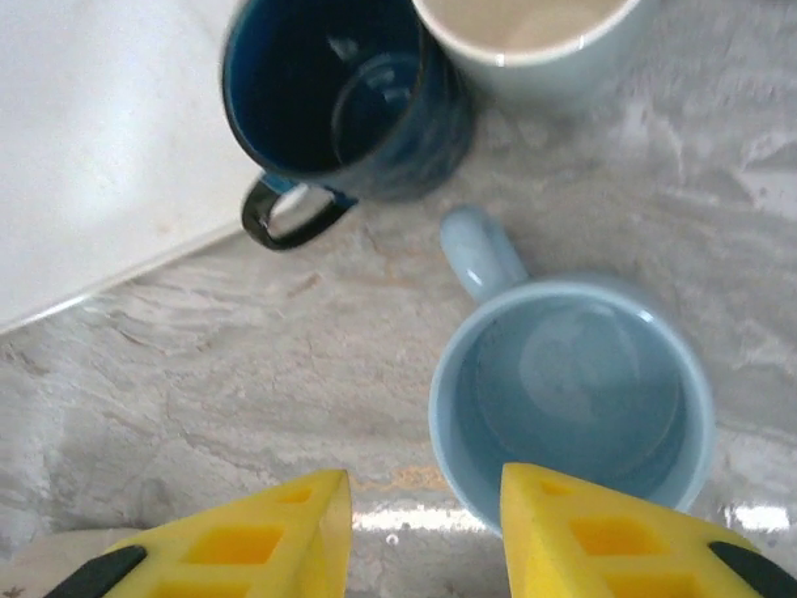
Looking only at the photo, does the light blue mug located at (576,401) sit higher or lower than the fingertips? higher
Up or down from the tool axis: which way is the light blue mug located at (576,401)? down
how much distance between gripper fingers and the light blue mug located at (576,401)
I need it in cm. ~16 centimeters
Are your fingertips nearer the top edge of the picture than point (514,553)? yes
